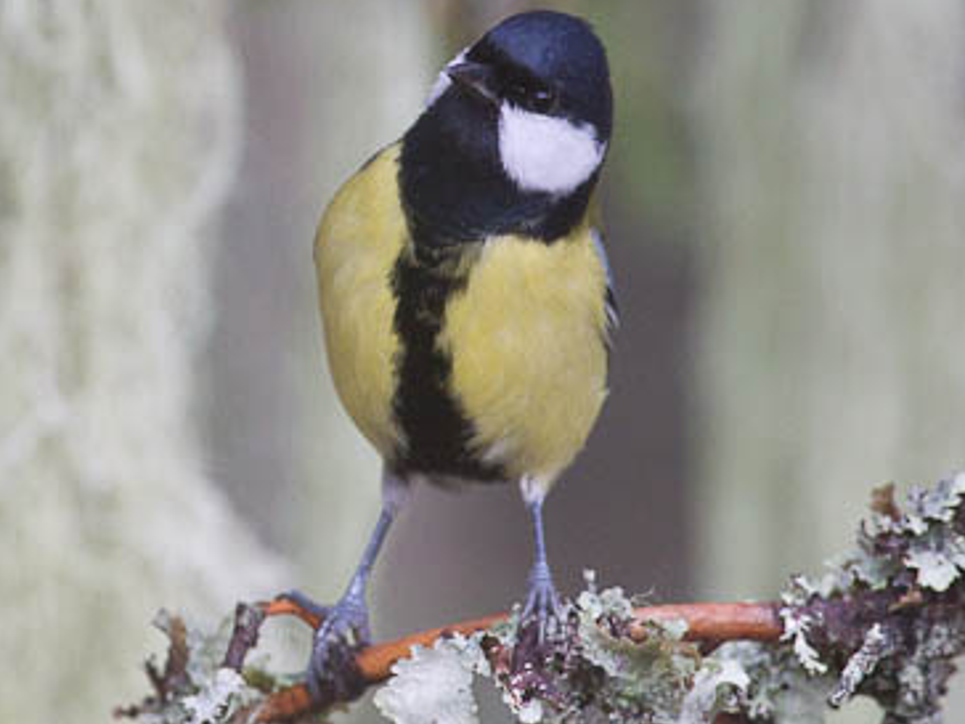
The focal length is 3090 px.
How wide does the bird measure? Tell me briefly. Somewhere near 4.8 cm.
Before I go further, how long is the orange twig @ 383,656? Answer in a sentence. I make the orange twig @ 383,656 about 6.9 cm.
Find the depth of the bird. Tell me briefly. About 48.2 cm.
